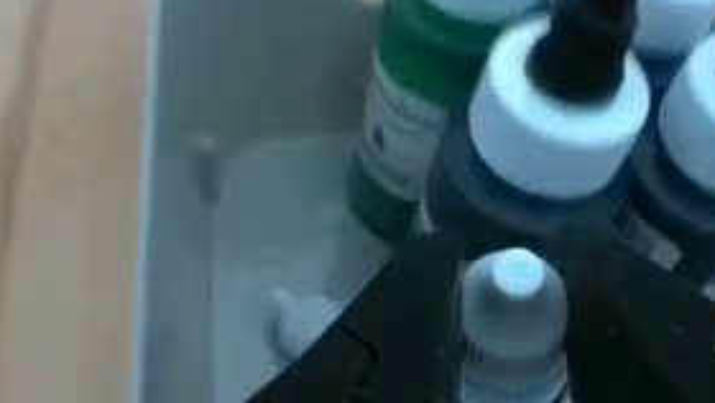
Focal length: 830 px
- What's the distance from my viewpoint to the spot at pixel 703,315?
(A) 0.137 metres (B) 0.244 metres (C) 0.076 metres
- (C) 0.076 metres
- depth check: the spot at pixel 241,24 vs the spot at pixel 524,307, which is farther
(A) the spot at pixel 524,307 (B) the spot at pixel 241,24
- (B) the spot at pixel 241,24
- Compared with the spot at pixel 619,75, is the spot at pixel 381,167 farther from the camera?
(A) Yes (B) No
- (A) Yes
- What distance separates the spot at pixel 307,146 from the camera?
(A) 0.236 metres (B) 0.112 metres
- (A) 0.236 metres
